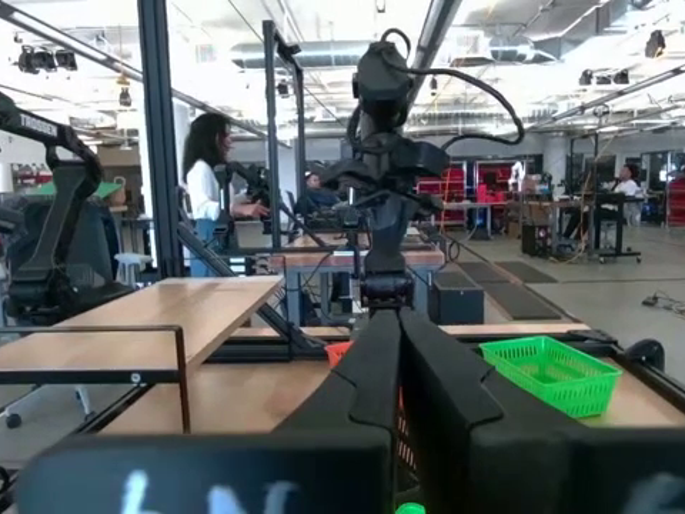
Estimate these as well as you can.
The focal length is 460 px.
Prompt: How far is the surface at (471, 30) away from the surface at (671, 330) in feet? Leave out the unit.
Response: 11.0

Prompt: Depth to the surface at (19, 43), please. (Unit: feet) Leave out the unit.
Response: 13.6

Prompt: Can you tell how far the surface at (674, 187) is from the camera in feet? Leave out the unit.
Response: 17.5

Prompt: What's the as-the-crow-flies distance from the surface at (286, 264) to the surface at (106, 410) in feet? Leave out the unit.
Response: 5.1

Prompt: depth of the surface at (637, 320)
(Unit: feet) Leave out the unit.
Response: 12.6

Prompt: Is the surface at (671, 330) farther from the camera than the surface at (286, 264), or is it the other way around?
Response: surface at (671, 330)

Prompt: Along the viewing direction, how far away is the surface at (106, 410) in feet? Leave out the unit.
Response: 2.0

